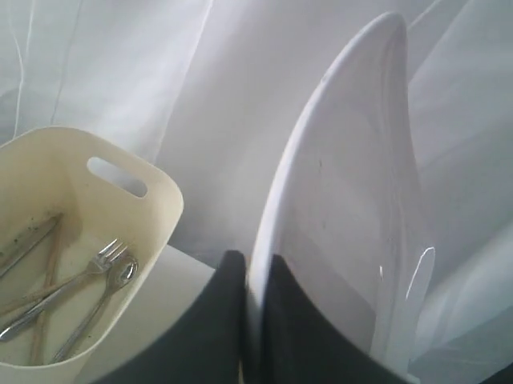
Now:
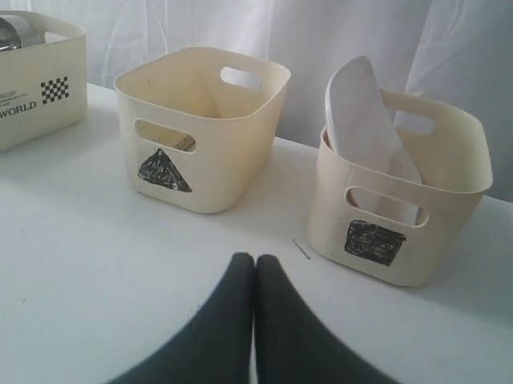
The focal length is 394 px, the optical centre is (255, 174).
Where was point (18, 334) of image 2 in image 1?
out of view
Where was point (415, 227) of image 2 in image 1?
out of view
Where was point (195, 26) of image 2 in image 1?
[70, 67]
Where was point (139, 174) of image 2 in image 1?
out of view
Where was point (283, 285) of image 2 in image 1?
on the gripper
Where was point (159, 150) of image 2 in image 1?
out of view
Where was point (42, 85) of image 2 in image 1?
out of view
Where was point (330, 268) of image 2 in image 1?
out of view
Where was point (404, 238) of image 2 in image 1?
out of view
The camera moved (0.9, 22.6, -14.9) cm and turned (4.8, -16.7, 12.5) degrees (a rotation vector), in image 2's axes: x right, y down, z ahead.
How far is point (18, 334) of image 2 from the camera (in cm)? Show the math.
Match in image 1: out of view, so can't triangulate
Depth: about 34.6 cm
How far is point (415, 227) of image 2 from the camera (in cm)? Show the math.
Match in image 1: out of view, so can't triangulate
Depth: about 39.4 cm
